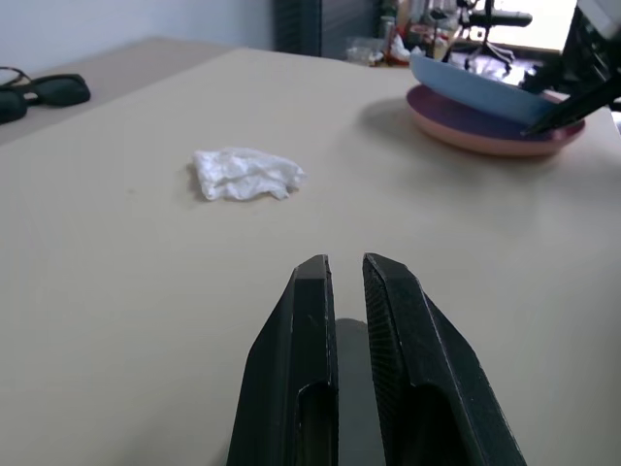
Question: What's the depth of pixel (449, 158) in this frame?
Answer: about 37.0 cm

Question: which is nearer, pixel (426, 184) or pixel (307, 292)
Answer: pixel (307, 292)

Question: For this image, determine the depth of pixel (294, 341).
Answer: about 6.4 cm

